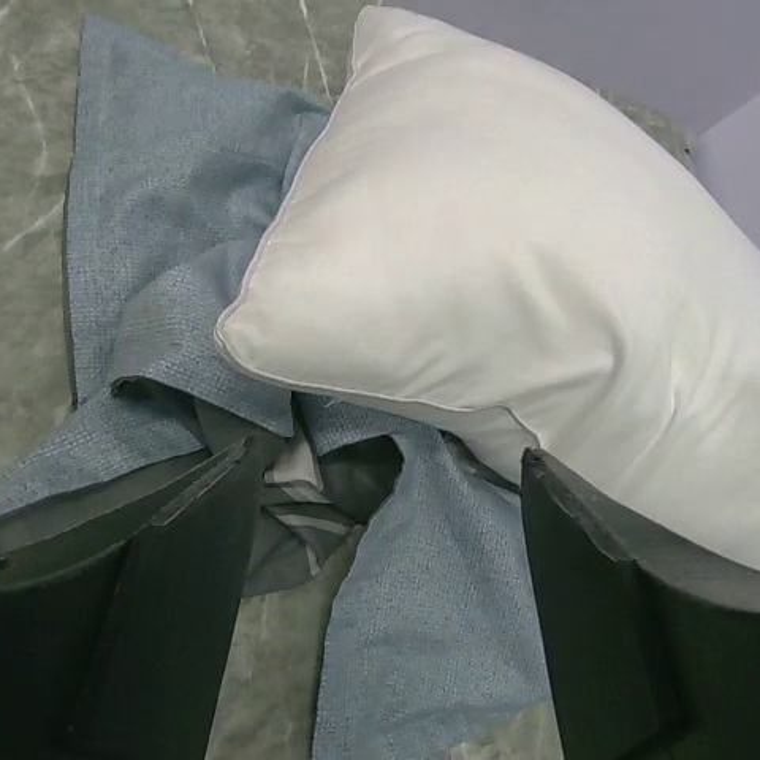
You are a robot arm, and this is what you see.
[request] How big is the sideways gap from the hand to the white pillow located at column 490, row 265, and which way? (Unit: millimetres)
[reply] For the white pillow located at column 490, row 265: 37 mm to the right.
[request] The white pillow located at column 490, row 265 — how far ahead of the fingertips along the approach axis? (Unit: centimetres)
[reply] 13.4 cm in the pointing direction.
